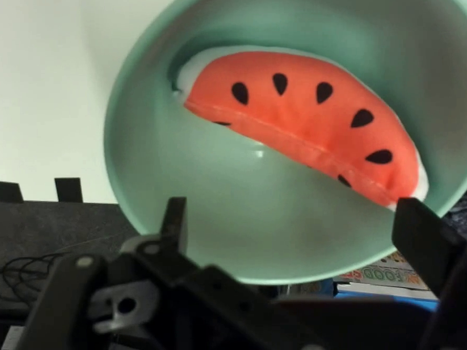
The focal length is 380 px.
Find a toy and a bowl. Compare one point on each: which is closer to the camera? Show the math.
Toy: at (307, 125), depth ≈ 18.9 cm
Bowl: at (219, 198), depth ≈ 22.6 cm
Comparison: 18.9 < 22.6
Closer: toy
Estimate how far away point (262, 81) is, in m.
0.19
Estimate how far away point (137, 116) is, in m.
0.17
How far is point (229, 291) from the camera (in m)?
0.09
